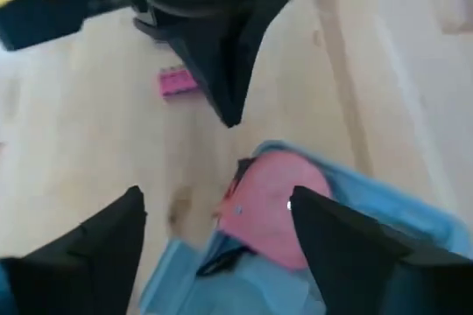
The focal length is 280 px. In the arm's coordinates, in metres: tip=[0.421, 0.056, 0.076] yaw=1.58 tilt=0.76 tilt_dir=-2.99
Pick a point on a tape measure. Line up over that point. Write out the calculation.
Tape measure: pixel (275, 214)
Spot straight below the gripper: (225, 223)
Gap right in the image ≈ 0.026 m
Gap up in the image ≈ 0.004 m
Image right, in the arm's axes = (cos(yaw), sin(yaw)) = (cos(1.58), sin(1.58)) = (-0.009, 1.000)
Image up, in the arm's axes = (-sin(yaw), cos(yaw)) = (-1.000, -0.009)
Move = gap right * image right + gap up * image up = 0.026 * (-0.009, 1.000) + 0.004 * (-1.000, -0.009) = (-0.004, 0.026) m
New position = tip + move = (0.421, 0.056) + (-0.004, 0.026) = (0.417, 0.082) m
Distance to move = sqrt((-0.004)^2 + 0.026^2) = 0.026 m
Already lined up (within 0.02 m)? 0.026 >= 0.02, so no
